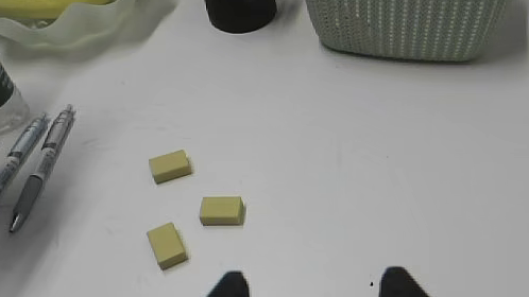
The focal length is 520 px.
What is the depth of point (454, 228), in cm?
38.8
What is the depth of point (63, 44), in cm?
54.5
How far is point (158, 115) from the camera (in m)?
0.48
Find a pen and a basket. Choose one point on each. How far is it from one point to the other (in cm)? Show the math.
Pen: pixel (60, 129), depth ≈ 48.0 cm
Basket: pixel (438, 15), depth ≈ 45.3 cm
Difference in the image plane ≈ 35.3 cm
Depth difference = 48.0 - 45.3 = 2.7 cm
Straight-line distance = √(difference in the image plane² + depth difference²) = √(35.3² + 2.7²) = 35.4 cm
